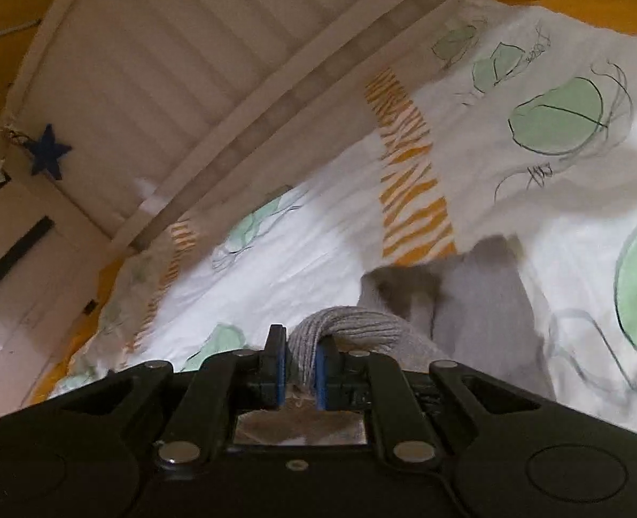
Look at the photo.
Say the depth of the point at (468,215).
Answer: 16 inches
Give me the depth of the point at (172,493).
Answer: 2 inches
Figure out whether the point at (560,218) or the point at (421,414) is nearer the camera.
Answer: the point at (421,414)
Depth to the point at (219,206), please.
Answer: 50 inches
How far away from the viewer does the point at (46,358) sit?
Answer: 44 inches
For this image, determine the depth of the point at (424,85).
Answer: 29 inches
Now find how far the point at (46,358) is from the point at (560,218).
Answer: 58 inches
